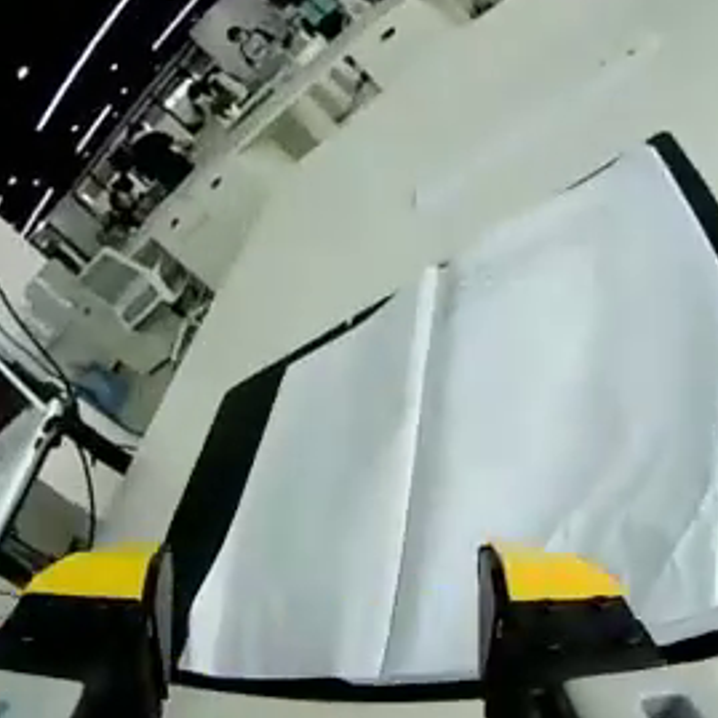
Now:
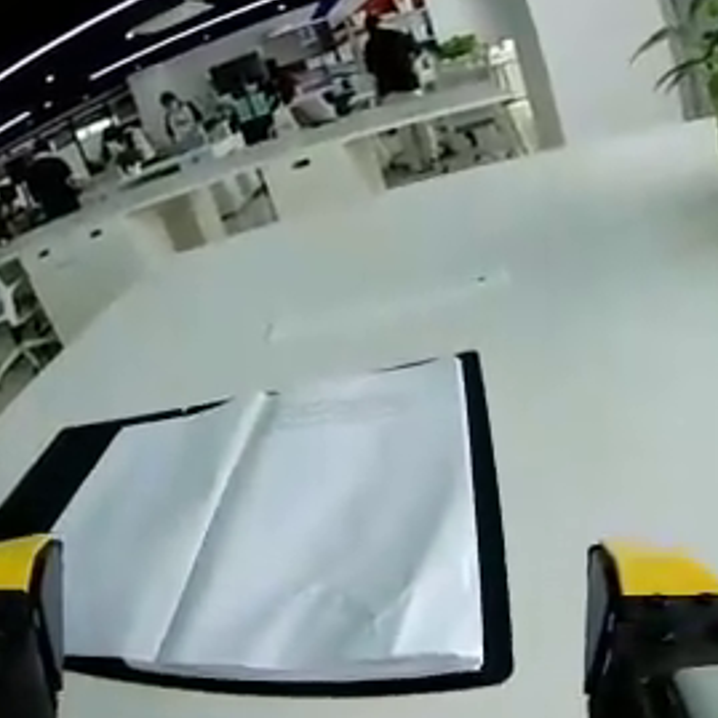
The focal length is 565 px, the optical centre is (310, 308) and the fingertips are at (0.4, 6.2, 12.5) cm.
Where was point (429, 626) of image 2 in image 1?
out of view
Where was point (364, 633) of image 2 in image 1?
[664, 579]
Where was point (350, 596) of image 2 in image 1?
[630, 521]
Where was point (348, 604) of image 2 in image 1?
[629, 535]
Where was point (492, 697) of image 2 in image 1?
out of view
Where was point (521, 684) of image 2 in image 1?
out of view
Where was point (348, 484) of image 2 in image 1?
[575, 347]
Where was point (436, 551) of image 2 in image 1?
out of view
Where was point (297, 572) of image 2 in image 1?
[544, 499]
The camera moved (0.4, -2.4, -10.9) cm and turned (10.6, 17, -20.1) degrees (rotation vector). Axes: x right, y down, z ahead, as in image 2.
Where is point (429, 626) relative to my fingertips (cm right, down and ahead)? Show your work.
Same point in image 1: out of view, so can't triangulate
Depth by eye ~ 24.6 cm
Right of the camera ~ 5.9 cm
Down from the camera ~ 15.9 cm
Offset = (right, down, depth) - fingertips = (5.9, 15.9, 24.6) - (0.4, 6.2, 12.5) = (5.5, 9.7, 12.1) cm
Between the fingers? no
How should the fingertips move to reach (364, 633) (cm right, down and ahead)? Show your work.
Same point in image 1: (664, 579)
Lens distortion: too large to triangulate
Depth by eye ~ 25.4 cm
Right of the camera ~ 2.7 cm
Down from the camera ~ 16.7 cm
Offset = (right, down, depth) - fingertips = (2.7, 16.7, 25.4) - (0.4, 6.2, 12.5) = (2.3, 10.5, 12.9) cm
Between the fingers? no
